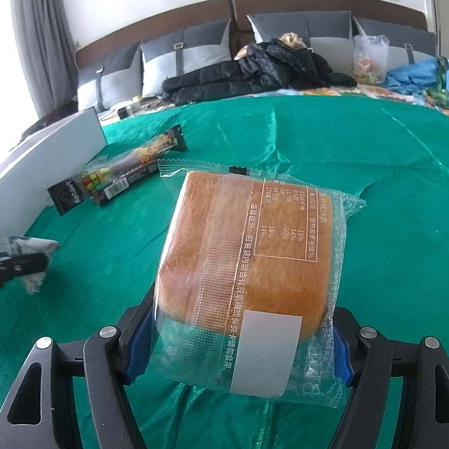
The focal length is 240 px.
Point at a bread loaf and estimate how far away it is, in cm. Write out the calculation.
Position in the image: (248, 242)
Endpoints: (164, 244), (330, 269)
Size in pixels = sqrt((330 - 164)^2 + (269 - 244)^2) = 168 px
True size: about 6.5 cm
Distance = focal length * true size / size in pixels = 240 * 6.5 / 168 = 9.3 cm
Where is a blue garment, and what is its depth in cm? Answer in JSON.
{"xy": [408, 80], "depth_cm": 82.1}
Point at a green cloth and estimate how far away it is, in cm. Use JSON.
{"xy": [393, 159], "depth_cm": 25.4}
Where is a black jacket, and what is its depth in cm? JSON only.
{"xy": [272, 66], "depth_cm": 78.7}
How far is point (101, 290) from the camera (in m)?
0.177
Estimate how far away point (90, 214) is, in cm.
26.6
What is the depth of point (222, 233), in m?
0.091
